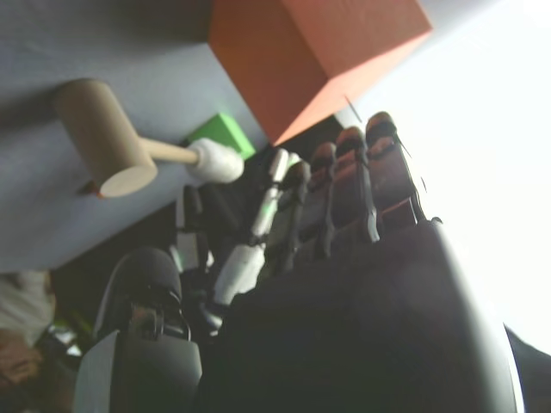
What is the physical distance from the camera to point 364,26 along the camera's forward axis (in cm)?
16.9

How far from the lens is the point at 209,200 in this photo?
2.684 ft

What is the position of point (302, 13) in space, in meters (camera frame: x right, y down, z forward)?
(0.004, -0.116, 0.158)

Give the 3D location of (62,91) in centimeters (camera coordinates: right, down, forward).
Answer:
(-15.5, -8.6, 18.6)

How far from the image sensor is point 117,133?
0.605 feet

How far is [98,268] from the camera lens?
721 millimetres

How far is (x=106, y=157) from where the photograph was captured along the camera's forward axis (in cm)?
17.8

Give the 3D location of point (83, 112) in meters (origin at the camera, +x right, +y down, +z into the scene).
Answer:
(-0.137, -0.070, 0.182)

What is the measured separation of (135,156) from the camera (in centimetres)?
18.6

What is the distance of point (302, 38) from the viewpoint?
15.7 centimetres

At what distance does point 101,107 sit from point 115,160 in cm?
4.1

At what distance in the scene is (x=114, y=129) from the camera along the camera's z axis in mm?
185

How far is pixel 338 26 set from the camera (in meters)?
0.163
